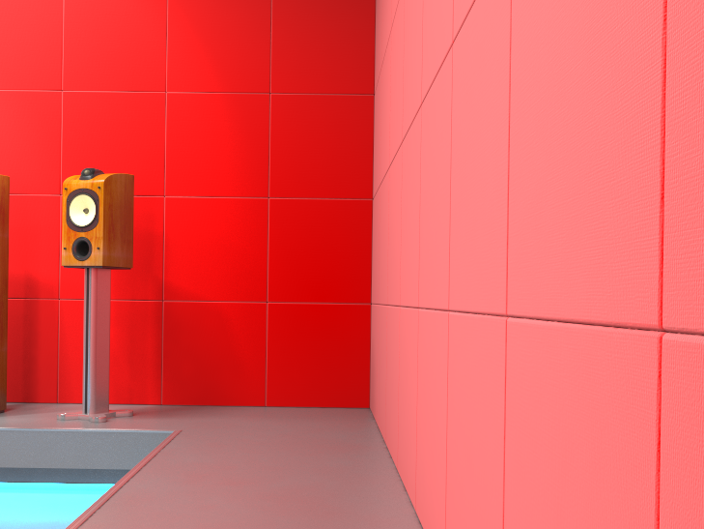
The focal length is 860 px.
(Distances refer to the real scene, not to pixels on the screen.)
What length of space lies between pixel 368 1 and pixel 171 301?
1.71 meters

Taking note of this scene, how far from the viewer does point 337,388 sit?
4078mm

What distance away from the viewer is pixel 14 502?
3092 mm

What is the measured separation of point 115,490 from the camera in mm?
2228

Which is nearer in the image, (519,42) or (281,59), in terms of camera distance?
(519,42)

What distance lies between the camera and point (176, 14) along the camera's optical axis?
4124mm

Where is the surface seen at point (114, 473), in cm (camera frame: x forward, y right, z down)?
(345, -97, 86)

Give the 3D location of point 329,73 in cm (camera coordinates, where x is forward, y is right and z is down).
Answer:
(414, -11, -91)

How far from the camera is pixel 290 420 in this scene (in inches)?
143

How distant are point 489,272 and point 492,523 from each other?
1.14ft

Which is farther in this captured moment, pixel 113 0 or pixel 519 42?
pixel 113 0

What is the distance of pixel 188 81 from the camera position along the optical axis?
4.11 m

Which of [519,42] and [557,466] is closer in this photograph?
[557,466]

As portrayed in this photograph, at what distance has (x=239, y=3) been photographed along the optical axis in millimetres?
4137

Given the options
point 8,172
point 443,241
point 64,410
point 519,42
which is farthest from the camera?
point 8,172

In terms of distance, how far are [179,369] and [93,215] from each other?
924mm

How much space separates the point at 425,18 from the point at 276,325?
2.25m

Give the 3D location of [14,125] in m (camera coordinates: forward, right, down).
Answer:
(4.08, -1.62, -0.67)

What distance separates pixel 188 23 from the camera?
4.12 m

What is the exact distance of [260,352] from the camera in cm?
407

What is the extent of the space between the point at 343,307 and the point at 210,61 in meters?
1.34

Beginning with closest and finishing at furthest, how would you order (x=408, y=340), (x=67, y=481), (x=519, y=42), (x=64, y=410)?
1. (x=519, y=42)
2. (x=408, y=340)
3. (x=67, y=481)
4. (x=64, y=410)

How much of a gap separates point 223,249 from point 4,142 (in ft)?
3.85
